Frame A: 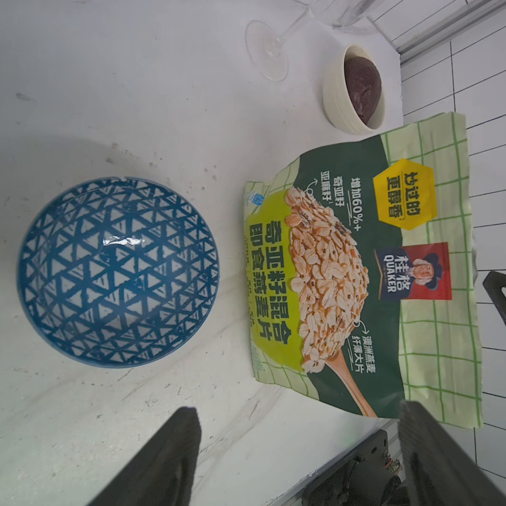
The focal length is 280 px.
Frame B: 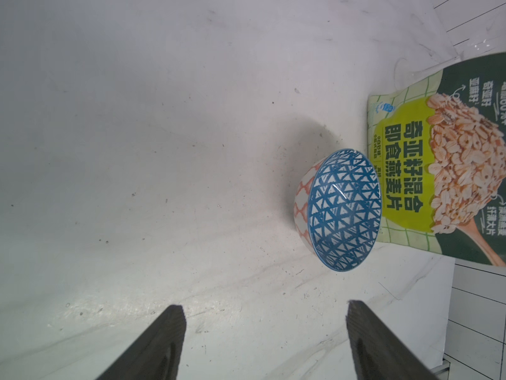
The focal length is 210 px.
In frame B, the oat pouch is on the right.
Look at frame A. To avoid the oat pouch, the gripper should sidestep left.
